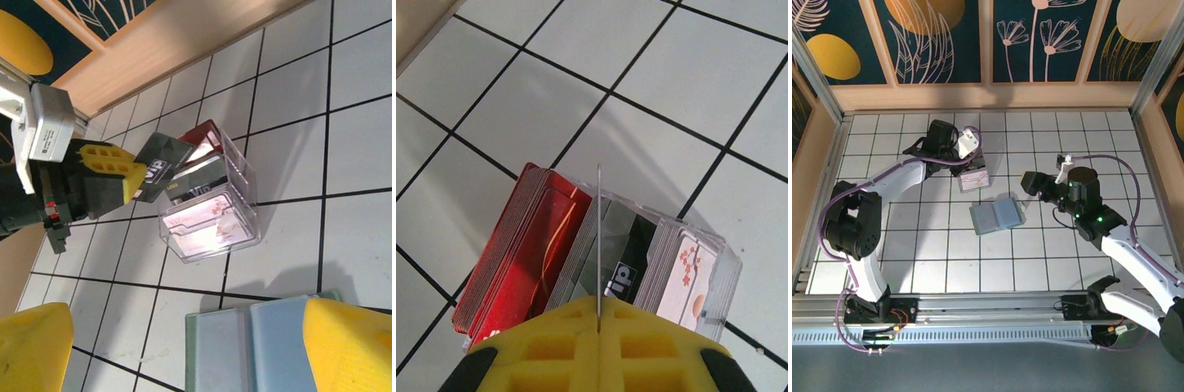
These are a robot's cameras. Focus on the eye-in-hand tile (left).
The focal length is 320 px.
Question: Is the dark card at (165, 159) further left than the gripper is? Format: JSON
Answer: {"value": true}

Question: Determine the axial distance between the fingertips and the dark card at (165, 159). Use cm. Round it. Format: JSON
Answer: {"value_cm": 23}

